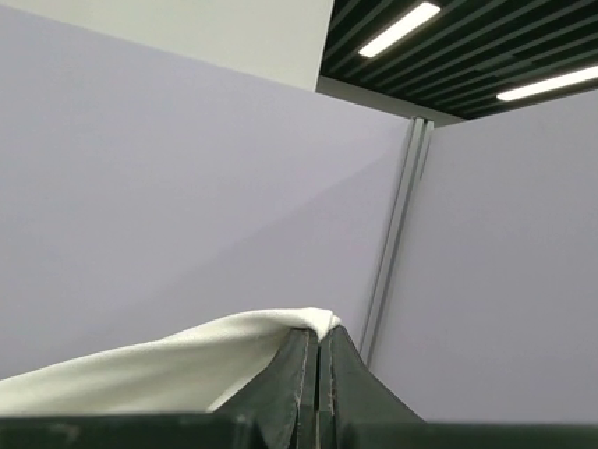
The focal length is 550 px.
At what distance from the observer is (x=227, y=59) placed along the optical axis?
1210 mm

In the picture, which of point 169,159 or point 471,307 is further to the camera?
point 169,159

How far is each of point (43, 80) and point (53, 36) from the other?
6.7 centimetres

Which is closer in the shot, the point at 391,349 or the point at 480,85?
the point at 391,349

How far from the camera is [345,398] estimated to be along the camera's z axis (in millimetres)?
88

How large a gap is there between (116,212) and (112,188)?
0.124 feet

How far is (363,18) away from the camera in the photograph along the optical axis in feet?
13.531

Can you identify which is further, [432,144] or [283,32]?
[283,32]

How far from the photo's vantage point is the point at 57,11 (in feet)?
3.686

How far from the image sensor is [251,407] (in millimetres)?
84

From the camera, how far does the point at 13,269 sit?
33.73 inches

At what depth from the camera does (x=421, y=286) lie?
0.895 metres

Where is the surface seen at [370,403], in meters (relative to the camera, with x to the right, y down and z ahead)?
(0.011, 0.029, 0.085)

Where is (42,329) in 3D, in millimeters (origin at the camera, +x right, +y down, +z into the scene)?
(-402, 166, 867)

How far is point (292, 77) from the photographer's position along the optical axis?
124.9 centimetres

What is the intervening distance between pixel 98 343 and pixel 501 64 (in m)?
4.084

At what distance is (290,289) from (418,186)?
0.988 ft
